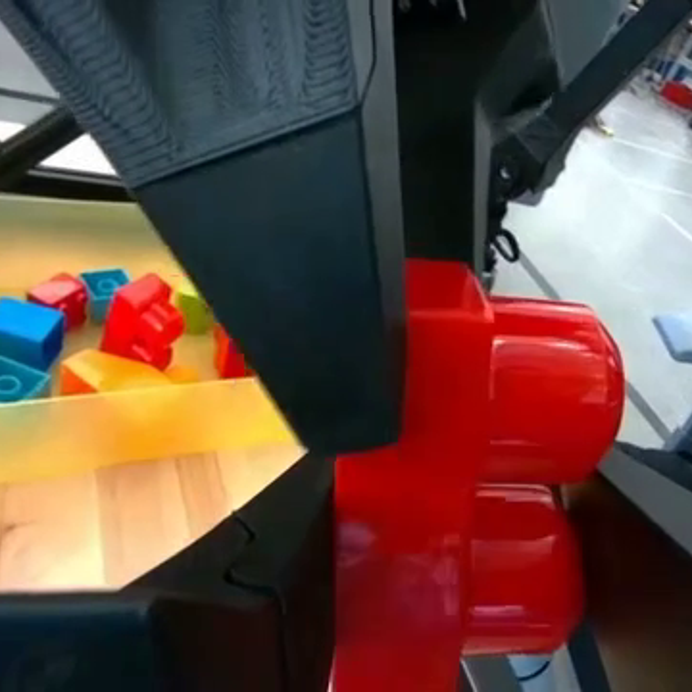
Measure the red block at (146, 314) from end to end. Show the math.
True size ≈ 5.3 cm
Edges: (134, 358), (158, 277)
Apparent size = √((158 − 134)² + (358 − 277)²) = 84 px
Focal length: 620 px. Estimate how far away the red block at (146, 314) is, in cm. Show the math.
Distance from the camera = focal length × true size ÷ apparent size = 620 × 5.3 ÷ 84 = 39.1 cm
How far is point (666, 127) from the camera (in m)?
5.32
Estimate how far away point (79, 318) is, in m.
0.41
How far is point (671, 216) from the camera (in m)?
3.75
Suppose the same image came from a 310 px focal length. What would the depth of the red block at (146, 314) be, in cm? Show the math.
Distance from the camera = focal length × true size ÷ apparent size = 310 × 5.3 ÷ 84 = 19.6 cm
